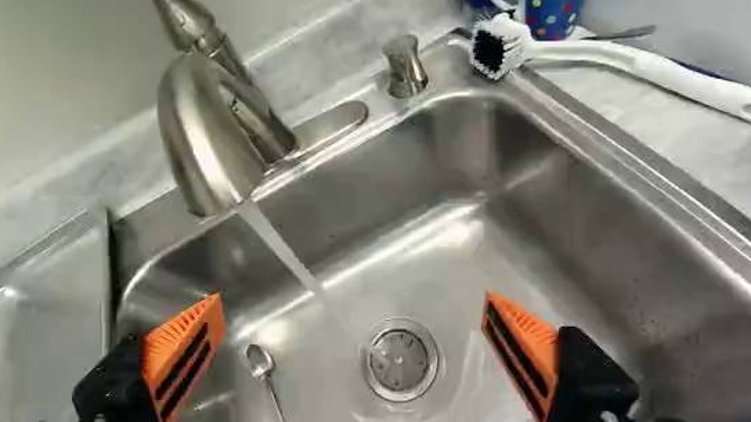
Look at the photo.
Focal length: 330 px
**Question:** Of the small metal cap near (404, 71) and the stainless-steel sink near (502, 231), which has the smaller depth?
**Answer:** The small metal cap

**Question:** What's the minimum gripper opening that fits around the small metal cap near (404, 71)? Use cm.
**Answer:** 4.4 centimeters

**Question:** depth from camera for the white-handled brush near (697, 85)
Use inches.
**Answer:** 11.7 inches

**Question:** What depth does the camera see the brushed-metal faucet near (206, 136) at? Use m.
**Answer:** 0.182 meters

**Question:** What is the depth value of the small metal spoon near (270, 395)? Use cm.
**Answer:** 50.0 centimeters

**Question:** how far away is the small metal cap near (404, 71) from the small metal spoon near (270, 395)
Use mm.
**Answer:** 496 millimeters

